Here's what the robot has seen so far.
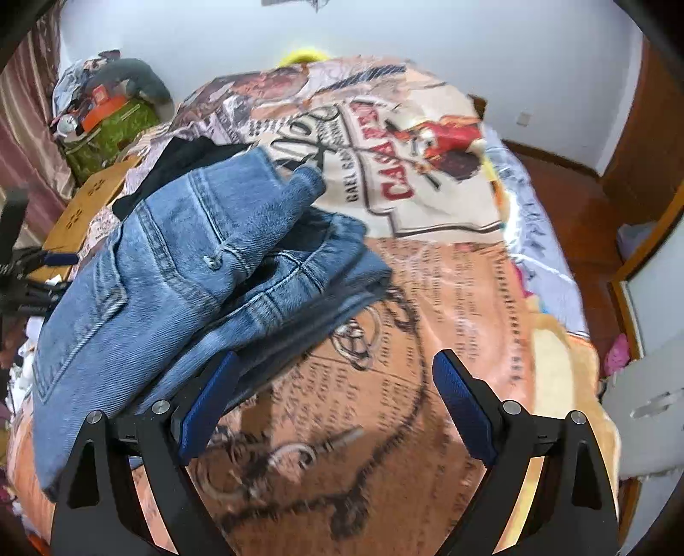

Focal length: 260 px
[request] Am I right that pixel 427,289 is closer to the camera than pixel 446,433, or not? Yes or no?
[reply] no
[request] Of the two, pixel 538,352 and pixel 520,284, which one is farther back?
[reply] pixel 520,284
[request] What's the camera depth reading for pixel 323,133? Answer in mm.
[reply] 308mm
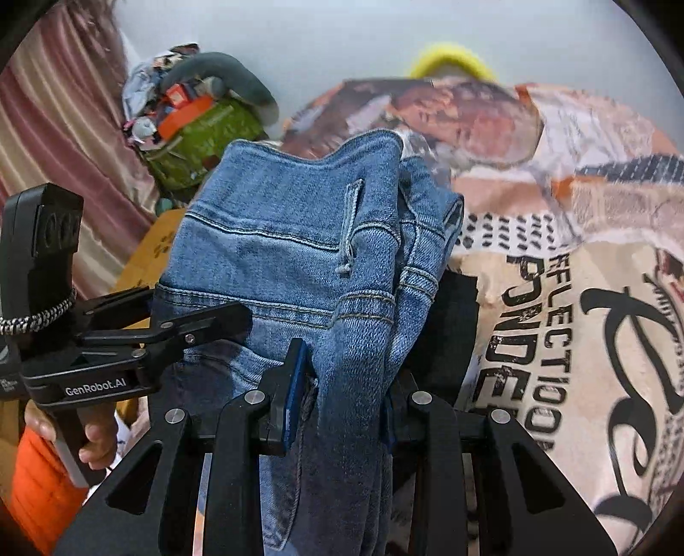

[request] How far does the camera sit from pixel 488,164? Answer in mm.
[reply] 228mm
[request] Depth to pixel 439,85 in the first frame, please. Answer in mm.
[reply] 370mm
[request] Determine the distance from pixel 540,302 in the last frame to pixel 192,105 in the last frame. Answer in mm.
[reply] 1360mm
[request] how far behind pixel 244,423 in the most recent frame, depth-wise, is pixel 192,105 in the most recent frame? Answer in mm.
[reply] 810mm
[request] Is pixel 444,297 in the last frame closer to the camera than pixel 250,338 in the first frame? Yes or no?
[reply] no
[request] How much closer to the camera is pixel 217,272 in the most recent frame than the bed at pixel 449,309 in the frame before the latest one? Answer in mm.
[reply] 66mm
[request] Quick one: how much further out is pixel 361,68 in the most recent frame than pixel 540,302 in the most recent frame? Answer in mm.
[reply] 657mm
